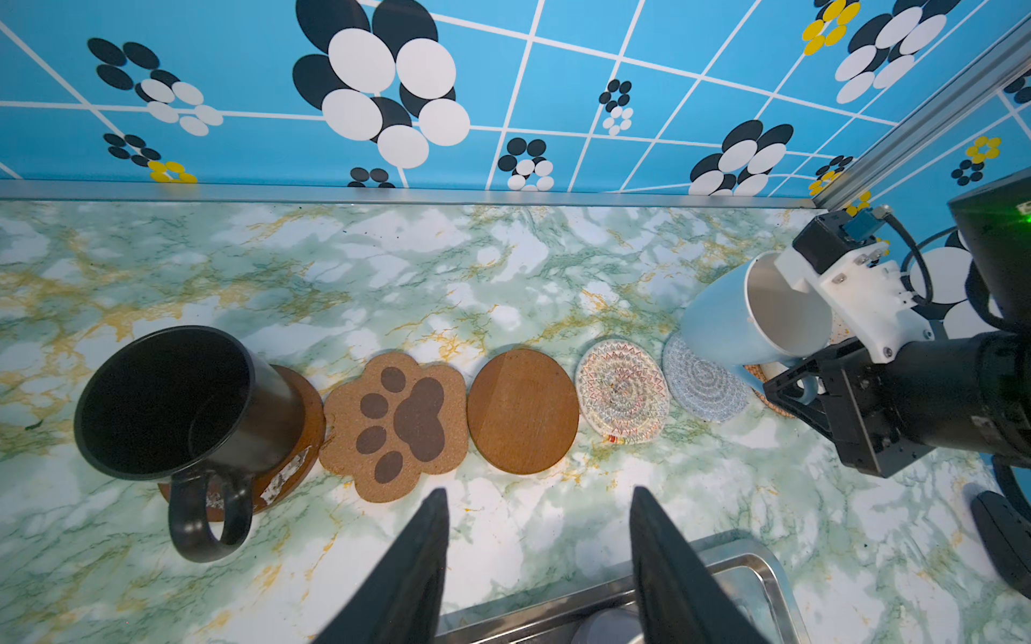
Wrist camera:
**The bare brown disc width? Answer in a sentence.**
The bare brown disc has a width of 0.111 metres.

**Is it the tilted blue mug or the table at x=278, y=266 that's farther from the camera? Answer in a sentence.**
Of the two, the tilted blue mug and the table, the farther is the table.

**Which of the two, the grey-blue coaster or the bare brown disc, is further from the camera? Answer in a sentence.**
Between the grey-blue coaster and the bare brown disc, the greater distance from the camera belongs to the grey-blue coaster.

